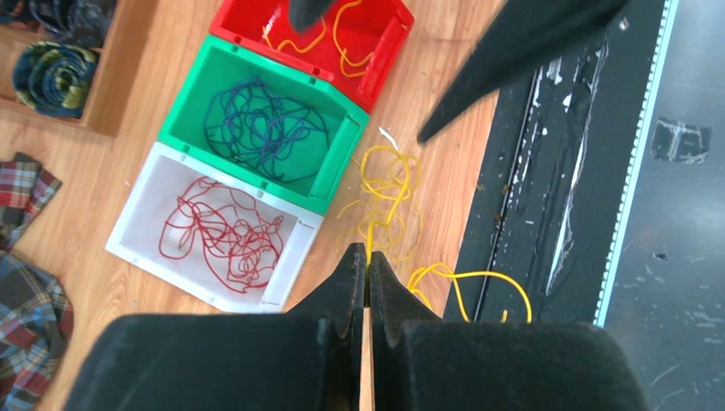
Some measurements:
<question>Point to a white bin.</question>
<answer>(141, 235)</answer>
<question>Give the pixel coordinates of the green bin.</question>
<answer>(333, 167)</answer>
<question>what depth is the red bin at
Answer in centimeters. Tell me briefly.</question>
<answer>Depth: 39.8cm.</answer>
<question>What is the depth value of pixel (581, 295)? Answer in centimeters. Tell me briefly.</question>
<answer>Estimated at 39.8cm.</answer>
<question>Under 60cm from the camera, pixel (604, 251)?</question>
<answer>yes</answer>
